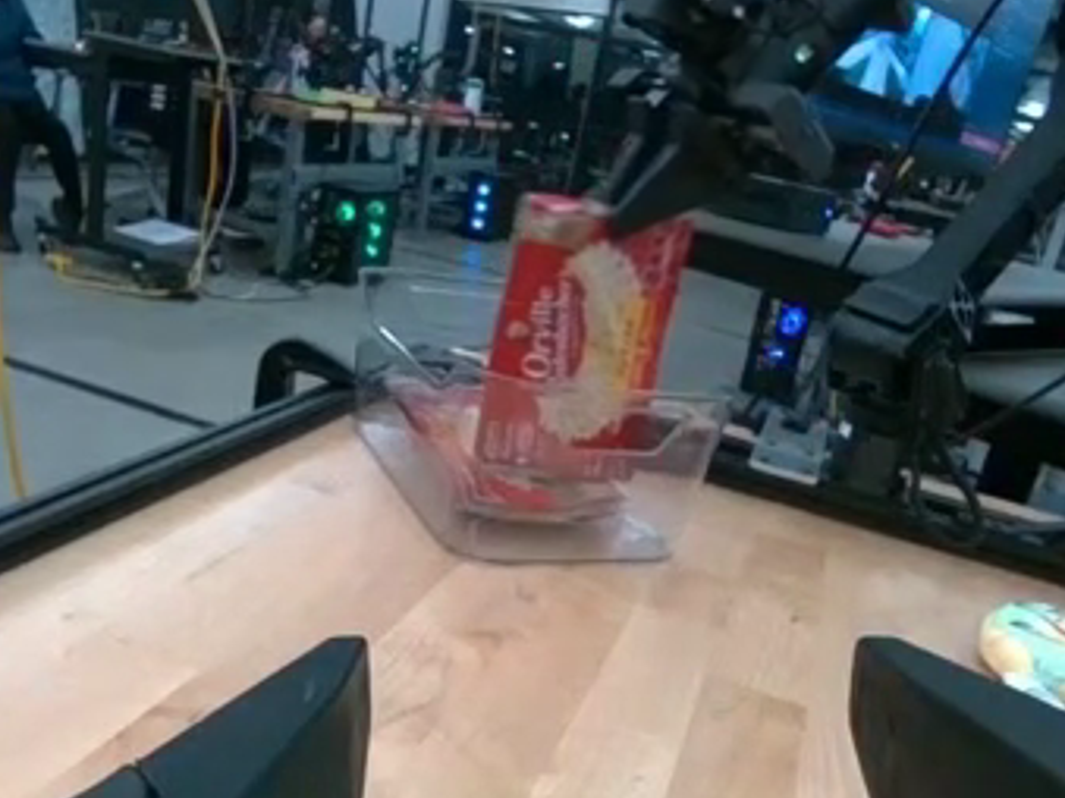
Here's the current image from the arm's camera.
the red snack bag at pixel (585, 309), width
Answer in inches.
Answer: 3.8 inches.
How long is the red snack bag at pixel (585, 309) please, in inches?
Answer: 5.4 inches.
